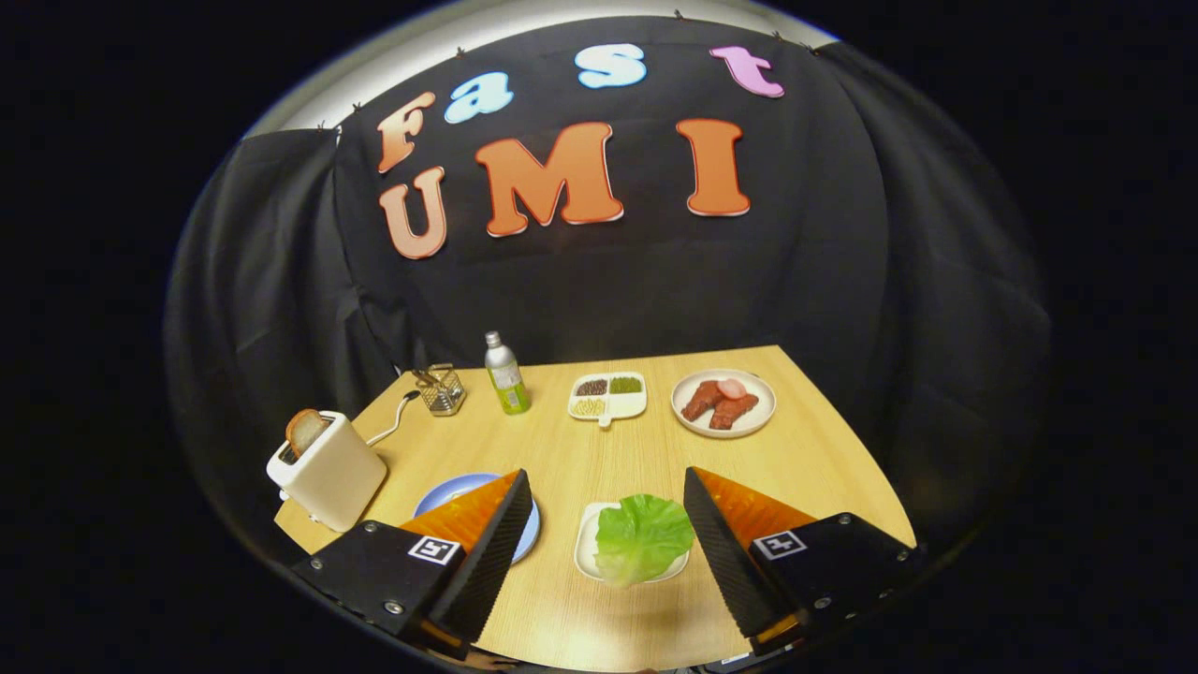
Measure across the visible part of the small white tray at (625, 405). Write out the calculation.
Actual size ≈ 16.6 cm
Edges: (567, 403), (647, 397)
Size in the image = √((647 - 567)² + (403 - 397)²) = 80 px
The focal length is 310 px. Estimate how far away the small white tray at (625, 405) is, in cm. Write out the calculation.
Distance = focal length · actual size / size in the image = 310 · 16.6 / 80 = 64.3 cm
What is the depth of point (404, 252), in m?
0.795
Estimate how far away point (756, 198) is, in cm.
60.2
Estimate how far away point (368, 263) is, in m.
0.819
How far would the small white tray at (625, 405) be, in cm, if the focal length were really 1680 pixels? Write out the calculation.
Distance = focal length · actual size / size in the image = 1680 · 16.6 / 80 = 348.6 cm
